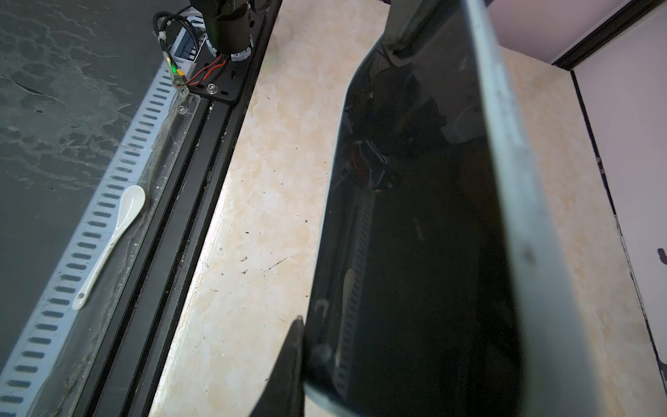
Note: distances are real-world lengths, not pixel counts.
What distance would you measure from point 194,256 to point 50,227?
0.490 ft

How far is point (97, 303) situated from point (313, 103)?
36.1 centimetres

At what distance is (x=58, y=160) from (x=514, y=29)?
3.001ft

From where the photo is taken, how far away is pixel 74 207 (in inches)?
10.43

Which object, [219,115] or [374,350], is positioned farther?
[219,115]

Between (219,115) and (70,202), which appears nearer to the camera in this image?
(70,202)

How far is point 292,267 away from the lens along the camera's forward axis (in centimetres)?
29.7

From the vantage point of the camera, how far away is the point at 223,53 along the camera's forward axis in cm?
35.0

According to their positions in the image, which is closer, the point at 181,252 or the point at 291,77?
the point at 181,252

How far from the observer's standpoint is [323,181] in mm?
345

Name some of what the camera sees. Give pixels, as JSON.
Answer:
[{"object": "phone", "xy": [415, 235]}]

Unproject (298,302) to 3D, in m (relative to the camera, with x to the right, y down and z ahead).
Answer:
(-0.031, 0.120, 0.285)

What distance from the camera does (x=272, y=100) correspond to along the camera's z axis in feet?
1.219

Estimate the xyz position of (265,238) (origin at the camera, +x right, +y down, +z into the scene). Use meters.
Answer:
(-0.076, 0.049, 0.302)

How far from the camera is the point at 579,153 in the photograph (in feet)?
1.606

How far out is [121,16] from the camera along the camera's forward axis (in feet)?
1.173

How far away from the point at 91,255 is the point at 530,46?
3.181 ft

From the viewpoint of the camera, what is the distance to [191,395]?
0.238 m
